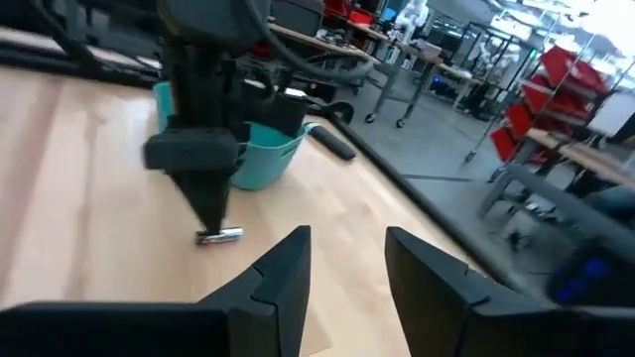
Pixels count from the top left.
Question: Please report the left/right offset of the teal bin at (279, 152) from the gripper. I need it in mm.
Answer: left 65 millimetres

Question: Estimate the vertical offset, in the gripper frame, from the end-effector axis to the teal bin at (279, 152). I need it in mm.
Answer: down 58 millimetres

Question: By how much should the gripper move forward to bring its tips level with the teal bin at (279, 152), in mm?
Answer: 314 millimetres

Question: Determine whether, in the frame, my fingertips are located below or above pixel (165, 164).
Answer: below

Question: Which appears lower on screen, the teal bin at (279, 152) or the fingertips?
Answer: the fingertips

